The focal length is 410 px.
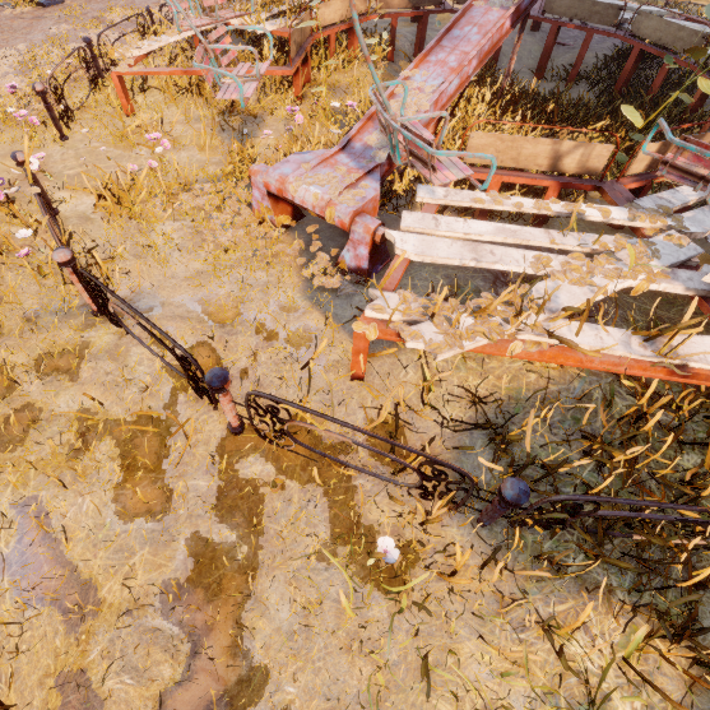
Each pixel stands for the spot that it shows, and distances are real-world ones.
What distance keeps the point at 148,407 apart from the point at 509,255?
3336 millimetres

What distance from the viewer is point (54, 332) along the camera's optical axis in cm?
379

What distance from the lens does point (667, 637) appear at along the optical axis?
2.40 m

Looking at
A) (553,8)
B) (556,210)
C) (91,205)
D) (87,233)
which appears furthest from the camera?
(553,8)

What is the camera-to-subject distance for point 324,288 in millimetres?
4372

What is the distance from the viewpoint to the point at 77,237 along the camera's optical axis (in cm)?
462

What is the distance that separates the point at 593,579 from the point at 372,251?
10.5 ft

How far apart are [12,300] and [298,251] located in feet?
9.80

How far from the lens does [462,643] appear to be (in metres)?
2.51

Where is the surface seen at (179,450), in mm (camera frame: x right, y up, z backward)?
(-1398, -750, -3199)

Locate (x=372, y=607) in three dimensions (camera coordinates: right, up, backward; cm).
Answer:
(10, -158, -263)

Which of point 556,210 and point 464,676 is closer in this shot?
point 464,676

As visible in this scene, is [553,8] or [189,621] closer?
[189,621]

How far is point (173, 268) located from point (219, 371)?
229cm

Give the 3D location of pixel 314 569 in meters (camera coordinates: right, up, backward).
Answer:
(-0.28, -1.44, -2.79)

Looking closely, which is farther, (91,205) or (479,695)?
(91,205)

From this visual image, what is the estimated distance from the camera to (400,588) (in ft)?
7.99

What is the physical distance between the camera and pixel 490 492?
9.58 feet

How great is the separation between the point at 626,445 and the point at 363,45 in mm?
3403

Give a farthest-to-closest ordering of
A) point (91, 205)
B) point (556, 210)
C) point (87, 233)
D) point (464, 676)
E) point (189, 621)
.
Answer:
point (91, 205) → point (87, 233) → point (556, 210) → point (189, 621) → point (464, 676)

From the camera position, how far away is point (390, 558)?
2571 mm

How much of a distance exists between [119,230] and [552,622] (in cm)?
554

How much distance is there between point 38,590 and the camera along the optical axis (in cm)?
260
